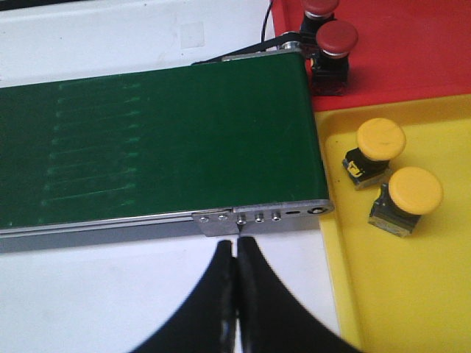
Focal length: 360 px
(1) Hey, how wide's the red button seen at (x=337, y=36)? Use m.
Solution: 0.04 m
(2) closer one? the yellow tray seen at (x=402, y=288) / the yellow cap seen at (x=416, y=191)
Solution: the yellow cap
